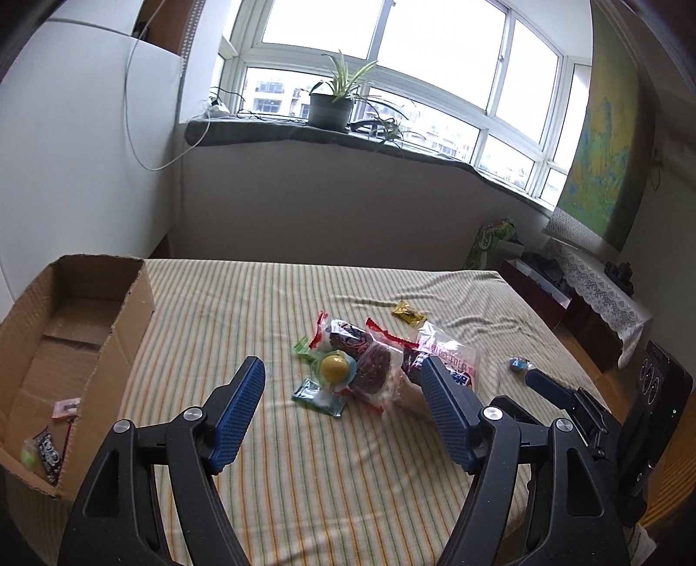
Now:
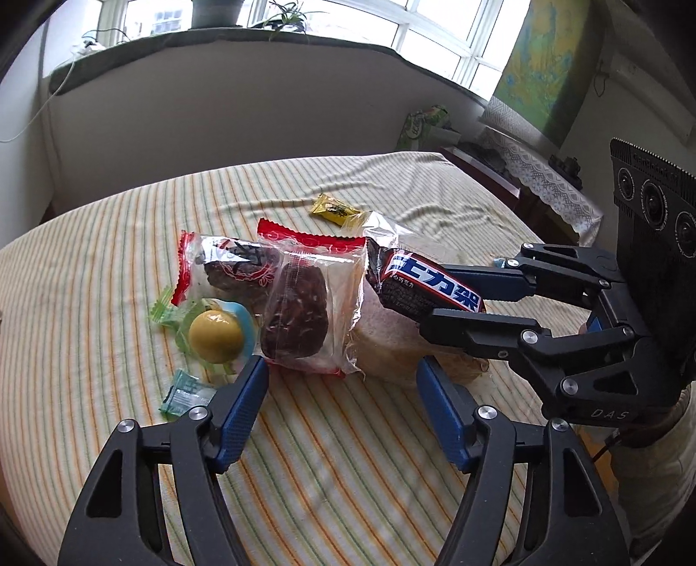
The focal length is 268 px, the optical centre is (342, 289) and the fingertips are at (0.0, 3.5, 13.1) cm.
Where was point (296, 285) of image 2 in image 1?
[373, 357]
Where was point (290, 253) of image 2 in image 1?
[376, 341]
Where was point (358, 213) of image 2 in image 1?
[422, 318]
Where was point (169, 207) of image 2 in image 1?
[302, 287]
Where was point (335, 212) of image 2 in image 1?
[408, 315]
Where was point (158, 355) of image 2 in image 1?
[294, 369]
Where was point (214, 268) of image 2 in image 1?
[335, 336]
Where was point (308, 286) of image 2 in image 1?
[379, 359]
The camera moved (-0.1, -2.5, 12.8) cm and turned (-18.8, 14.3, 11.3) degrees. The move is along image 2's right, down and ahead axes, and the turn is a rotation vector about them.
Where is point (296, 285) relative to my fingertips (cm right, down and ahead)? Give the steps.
Match in image 1: (373, 357)
Lens distortion: too large to triangulate
Depth ~ 11.5 cm
Right of the camera = (x - centre x) * depth / focal length = (296 - 342) * 11.5 / 268 = -2.0 cm
Down from the camera = (y - centre y) * depth / focal length = (285 - 289) * 11.5 / 268 = -0.2 cm
From the fingertips = (right, down, depth) - fingertips = (-2.0, -0.2, 11.5) - (0.0, 3.5, 13.1) = (-2.0, -3.7, -1.6) cm
Between the fingers? no
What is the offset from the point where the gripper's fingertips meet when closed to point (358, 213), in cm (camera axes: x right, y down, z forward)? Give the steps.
Match in image 1: (422, 318)
Lens distortion: small
With the camera's turn undone = (422, 318) rotated by (18.8, -14.3, -11.3) degrees = (349, 220)
Parallax in x = 349 - 358 = -9 px, too small to triangulate
Depth ~ 22.6 cm
Right of the camera = (x - centre x) * depth / focal length = (358 - 342) * 22.6 / 268 = 1.3 cm
Down from the camera = (y - centre y) * depth / focal length = (213 - 289) * 22.6 / 268 = -6.4 cm
From the fingertips = (right, down, depth) - fingertips = (1.3, -6.4, 22.6) - (0.0, 3.5, 13.1) = (1.3, -9.9, 9.5) cm
Between the fingers? no
